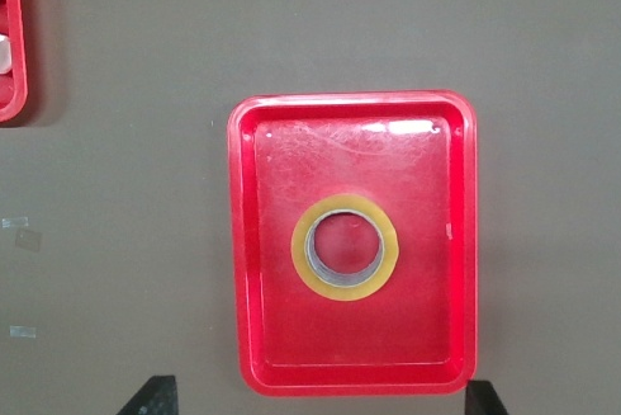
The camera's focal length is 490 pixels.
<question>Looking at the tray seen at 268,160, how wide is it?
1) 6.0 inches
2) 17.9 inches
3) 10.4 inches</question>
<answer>3)</answer>
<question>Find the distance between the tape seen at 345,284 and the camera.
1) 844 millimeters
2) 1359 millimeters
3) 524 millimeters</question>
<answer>3)</answer>
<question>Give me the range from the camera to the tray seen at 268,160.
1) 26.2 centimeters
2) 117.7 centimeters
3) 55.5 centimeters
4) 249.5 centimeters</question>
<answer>3)</answer>
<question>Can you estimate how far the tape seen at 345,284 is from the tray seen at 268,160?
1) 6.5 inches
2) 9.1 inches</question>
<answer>1)</answer>
